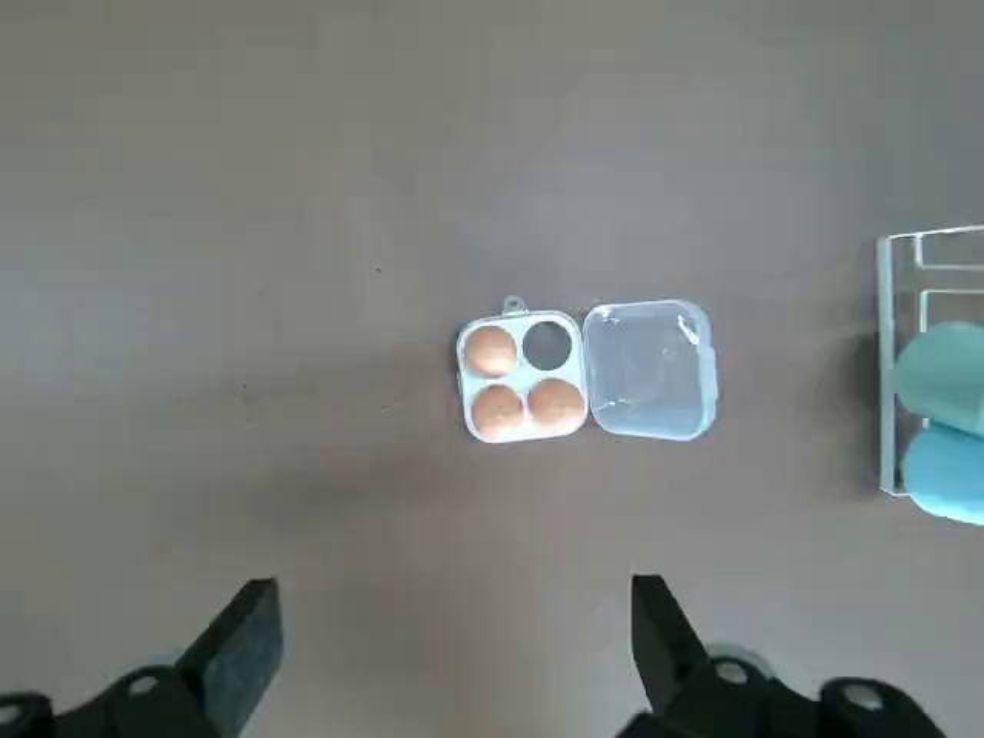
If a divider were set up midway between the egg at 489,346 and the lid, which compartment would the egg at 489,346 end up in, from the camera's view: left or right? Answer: left
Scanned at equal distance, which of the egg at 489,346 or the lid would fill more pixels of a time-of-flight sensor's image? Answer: the lid
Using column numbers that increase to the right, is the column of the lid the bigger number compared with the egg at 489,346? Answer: yes
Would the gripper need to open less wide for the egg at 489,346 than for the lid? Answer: yes
